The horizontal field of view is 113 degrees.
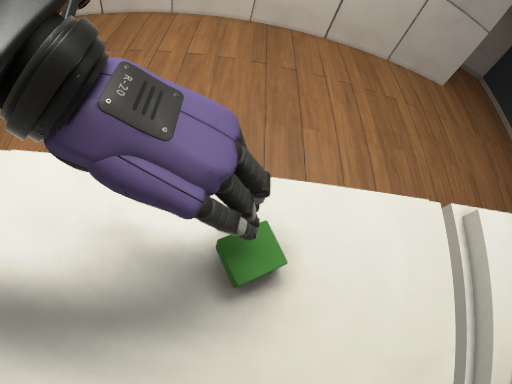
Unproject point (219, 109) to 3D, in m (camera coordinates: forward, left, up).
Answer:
(0.147, 0.022, 0.049)

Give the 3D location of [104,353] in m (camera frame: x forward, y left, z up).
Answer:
(0.202, 0.159, -0.170)

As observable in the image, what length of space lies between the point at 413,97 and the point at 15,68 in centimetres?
273.0

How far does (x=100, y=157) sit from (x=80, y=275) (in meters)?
0.208

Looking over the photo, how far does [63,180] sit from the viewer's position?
0.876 feet

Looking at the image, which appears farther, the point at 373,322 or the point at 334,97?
the point at 334,97

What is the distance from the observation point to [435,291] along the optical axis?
0.305 metres

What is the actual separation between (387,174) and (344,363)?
1.563m

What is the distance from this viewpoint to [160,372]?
0.208m

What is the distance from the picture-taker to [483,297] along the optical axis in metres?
0.343

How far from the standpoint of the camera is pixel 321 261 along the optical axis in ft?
0.962

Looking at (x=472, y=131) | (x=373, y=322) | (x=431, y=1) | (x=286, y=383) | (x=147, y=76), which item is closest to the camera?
(x=147, y=76)

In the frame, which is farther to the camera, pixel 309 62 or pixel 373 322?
pixel 309 62

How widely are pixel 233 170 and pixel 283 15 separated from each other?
242.5 centimetres

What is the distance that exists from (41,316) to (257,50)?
2.081 m

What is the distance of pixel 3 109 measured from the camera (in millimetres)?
67

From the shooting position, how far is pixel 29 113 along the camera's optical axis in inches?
2.78

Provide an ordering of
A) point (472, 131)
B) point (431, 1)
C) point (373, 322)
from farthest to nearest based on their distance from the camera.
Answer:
point (472, 131), point (431, 1), point (373, 322)

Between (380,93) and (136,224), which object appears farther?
(380,93)

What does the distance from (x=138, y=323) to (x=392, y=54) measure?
2965 mm

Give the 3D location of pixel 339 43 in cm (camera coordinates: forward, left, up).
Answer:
(217.1, -82.3, 146.4)

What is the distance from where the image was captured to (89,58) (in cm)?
8.2

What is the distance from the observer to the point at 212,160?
132 millimetres
